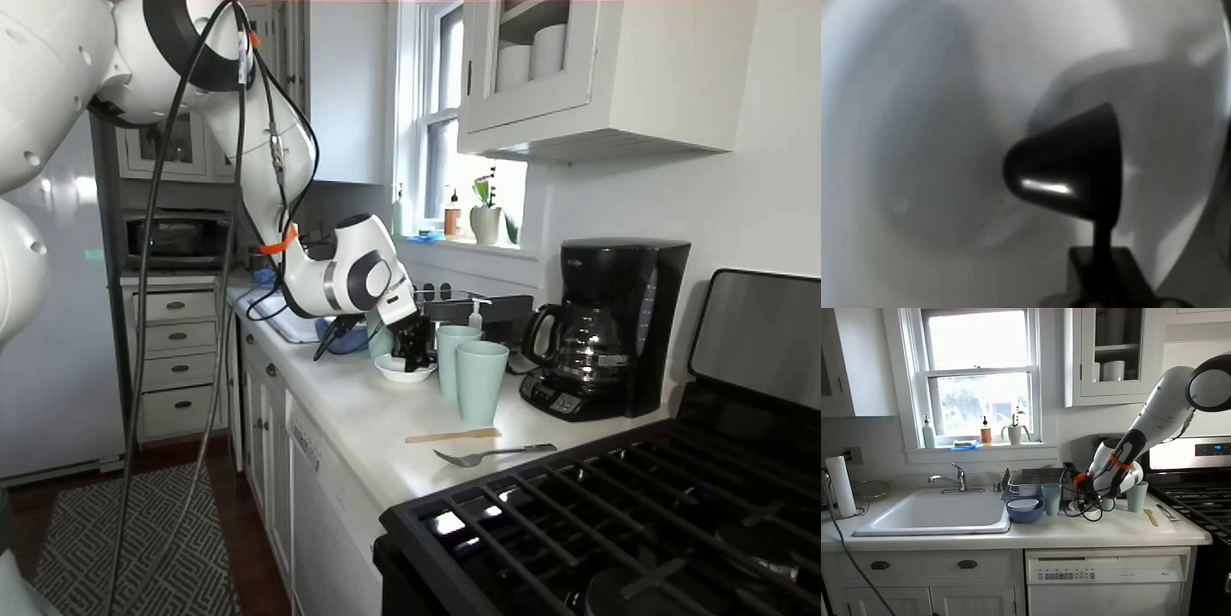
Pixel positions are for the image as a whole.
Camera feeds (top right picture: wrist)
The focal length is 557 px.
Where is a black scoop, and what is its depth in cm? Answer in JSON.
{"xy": [1070, 172], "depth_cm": 14.8}
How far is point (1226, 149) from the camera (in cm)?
19.5
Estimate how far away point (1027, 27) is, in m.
0.15
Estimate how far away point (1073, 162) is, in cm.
14.8
